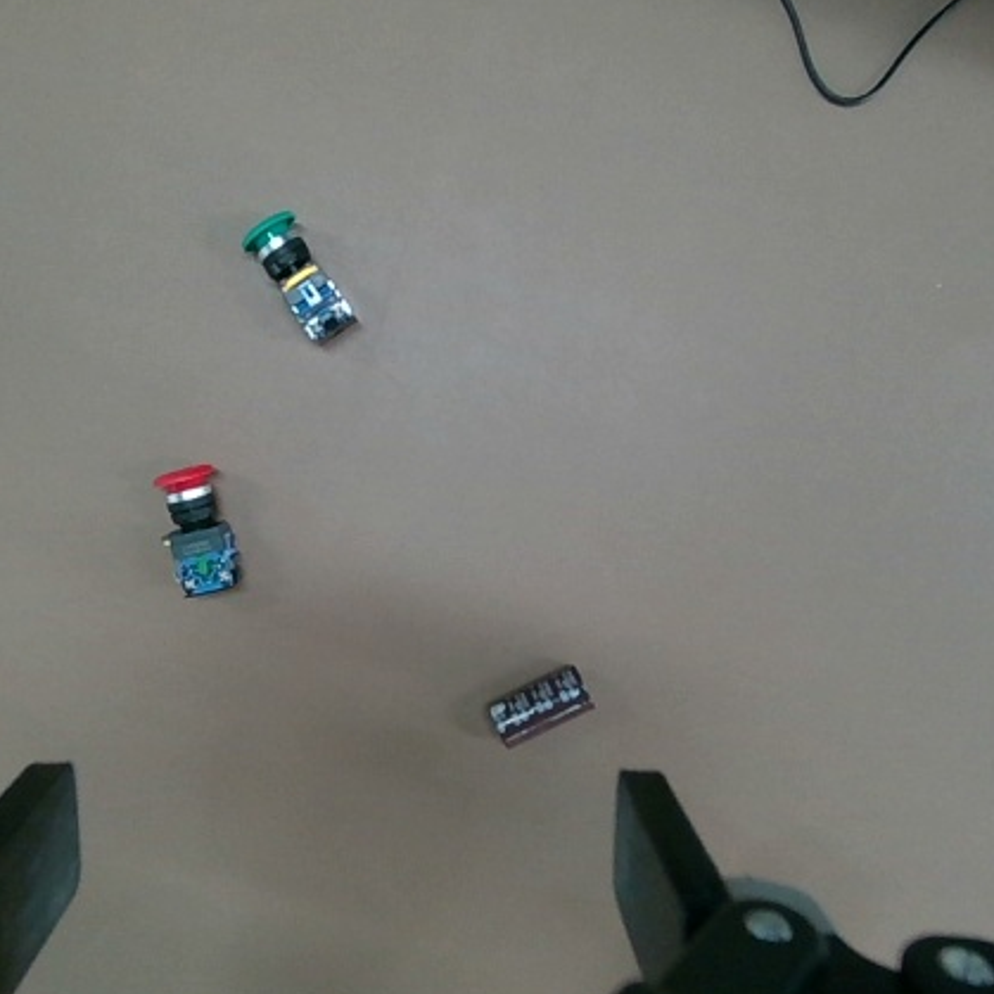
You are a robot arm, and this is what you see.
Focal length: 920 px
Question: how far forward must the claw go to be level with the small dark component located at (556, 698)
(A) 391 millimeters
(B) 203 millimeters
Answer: A

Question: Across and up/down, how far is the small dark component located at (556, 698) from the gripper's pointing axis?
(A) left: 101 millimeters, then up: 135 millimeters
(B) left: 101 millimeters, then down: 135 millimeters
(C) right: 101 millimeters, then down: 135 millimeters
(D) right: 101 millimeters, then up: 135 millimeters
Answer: C

